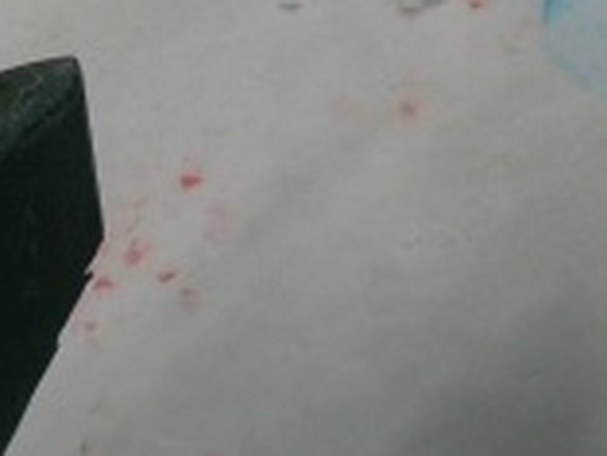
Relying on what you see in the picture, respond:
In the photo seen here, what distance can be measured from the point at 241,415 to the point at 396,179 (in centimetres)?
4.9

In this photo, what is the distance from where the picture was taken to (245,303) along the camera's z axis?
0.487 ft

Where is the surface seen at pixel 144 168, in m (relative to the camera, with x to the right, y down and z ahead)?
(-0.032, -0.012, 0.171)

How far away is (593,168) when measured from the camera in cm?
14.1

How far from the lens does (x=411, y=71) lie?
16.4 centimetres

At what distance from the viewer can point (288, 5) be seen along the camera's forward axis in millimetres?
183

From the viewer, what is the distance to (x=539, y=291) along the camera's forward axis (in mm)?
133

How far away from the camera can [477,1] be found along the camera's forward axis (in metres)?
0.17

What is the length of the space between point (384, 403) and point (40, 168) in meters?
0.07

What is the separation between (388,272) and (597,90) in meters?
0.05

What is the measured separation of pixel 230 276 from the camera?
152 millimetres

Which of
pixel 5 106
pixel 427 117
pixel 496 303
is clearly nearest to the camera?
pixel 5 106

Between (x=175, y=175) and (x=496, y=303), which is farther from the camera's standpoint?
(x=175, y=175)

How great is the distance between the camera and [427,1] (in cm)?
17.2

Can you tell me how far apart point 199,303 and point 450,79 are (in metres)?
0.06

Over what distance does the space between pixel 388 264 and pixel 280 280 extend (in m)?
0.02

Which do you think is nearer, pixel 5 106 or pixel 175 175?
pixel 5 106

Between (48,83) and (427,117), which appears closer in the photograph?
(48,83)

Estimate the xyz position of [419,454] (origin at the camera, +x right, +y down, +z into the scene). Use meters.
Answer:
(0.018, 0.033, 0.127)

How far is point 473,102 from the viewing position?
0.15 meters

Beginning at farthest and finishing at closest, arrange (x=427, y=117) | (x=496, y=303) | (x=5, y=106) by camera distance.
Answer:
(x=427, y=117), (x=496, y=303), (x=5, y=106)

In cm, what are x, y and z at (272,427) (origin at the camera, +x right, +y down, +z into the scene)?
(-0.5, 3.1, 13.6)

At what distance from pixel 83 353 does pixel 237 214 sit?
0.04 meters
